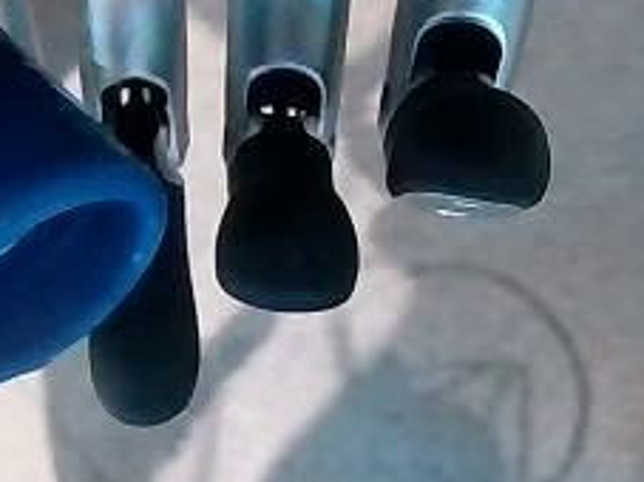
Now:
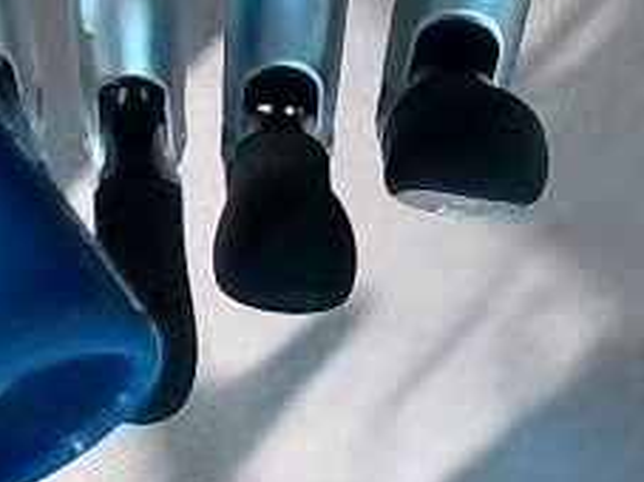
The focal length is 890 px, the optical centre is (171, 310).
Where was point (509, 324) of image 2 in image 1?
[365, 332]
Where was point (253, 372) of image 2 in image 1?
hidden
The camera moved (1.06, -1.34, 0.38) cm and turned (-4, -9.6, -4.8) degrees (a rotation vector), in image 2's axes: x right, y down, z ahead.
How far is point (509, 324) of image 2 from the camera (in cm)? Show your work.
Match in image 1: (365, 332)
Lens distortion: small
Without the rotation = (365, 332) rotated by (4, 9.6, 4.8) degrees = (529, 293)
Shift in y = 293 − 324 = -31 px
Pixels from centre = 293 − 310 = -17 px
Depth = (focal length × move down − pixels from centre × move ahead) / shift = (890 × (-1.34) − (-17) × 0.38) / (-31) = (-1192.6 − (-6.46)) / (-31) = -1186.14 / (-31) = 38.3 cm
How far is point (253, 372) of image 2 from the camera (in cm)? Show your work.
Match in image 1: hidden, so can't triangulate
Depth by eye ≈ 43.0 cm
